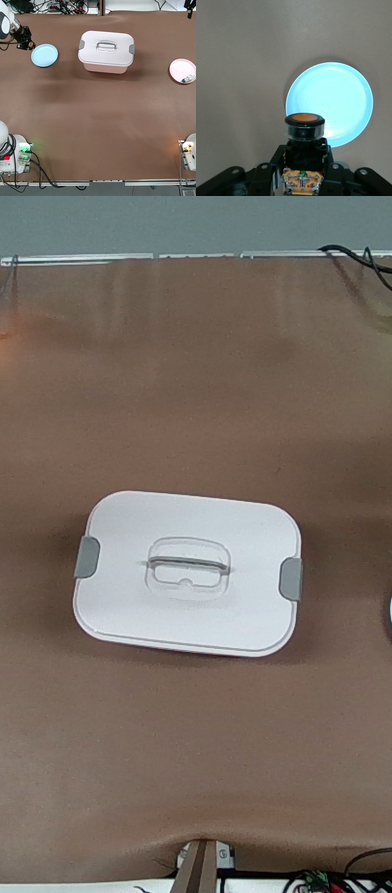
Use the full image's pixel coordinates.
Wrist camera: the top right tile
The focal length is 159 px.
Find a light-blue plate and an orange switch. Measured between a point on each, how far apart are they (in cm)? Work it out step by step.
Light-blue plate: pixel (337, 98), depth ≈ 34.2 cm
Orange switch: pixel (304, 139), depth ≈ 12.8 cm
Difference across the image ≈ 6.8 cm
Depth difference = 34.2 - 12.8 = 21.4 cm
Total distance = √(difference across the image² + depth difference²) = √(6.8² + 21.4²) = 22.5 cm
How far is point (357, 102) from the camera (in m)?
0.347
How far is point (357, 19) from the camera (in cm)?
31.1
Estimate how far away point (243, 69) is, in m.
0.311
